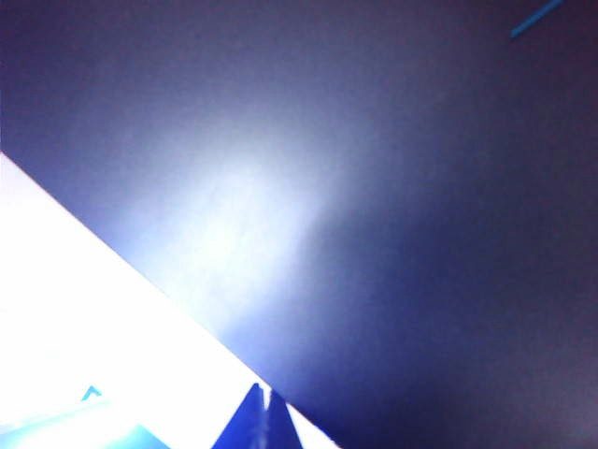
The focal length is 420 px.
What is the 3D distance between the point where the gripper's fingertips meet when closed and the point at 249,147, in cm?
5.5

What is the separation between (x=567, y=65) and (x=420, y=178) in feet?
0.12

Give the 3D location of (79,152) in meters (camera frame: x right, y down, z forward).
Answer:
(-0.056, -0.018, 0.106)

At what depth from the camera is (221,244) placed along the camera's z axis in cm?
9.7

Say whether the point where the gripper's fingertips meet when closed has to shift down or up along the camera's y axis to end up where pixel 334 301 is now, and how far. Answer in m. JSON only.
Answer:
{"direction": "up", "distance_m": 0.020}

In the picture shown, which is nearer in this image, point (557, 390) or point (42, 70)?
point (557, 390)

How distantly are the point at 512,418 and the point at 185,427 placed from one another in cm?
13.2

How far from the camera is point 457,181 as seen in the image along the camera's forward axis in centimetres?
8.8

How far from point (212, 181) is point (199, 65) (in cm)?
2.8

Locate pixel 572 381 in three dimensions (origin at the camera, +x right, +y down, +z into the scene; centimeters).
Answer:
(5.2, 3.1, 8.3)

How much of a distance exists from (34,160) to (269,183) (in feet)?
0.20

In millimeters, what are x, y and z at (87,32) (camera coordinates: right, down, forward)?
(-54, -48, 106)

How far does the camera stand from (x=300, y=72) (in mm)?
95

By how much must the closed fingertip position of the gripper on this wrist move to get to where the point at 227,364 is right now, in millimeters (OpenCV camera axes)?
(-22, 19, 75)

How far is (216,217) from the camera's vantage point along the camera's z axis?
0.321 feet

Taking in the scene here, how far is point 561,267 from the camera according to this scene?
0.08 metres

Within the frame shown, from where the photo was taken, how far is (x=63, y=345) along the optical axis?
18.4 cm

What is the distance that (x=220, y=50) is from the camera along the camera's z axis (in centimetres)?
9.9

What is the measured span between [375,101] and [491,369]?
6.0cm

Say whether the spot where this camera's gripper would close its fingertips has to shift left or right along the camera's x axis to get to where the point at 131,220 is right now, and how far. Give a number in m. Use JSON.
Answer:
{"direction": "left", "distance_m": 0.033}

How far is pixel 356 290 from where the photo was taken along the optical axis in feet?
0.30

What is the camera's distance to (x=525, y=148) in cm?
8.6

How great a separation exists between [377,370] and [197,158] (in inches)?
2.44
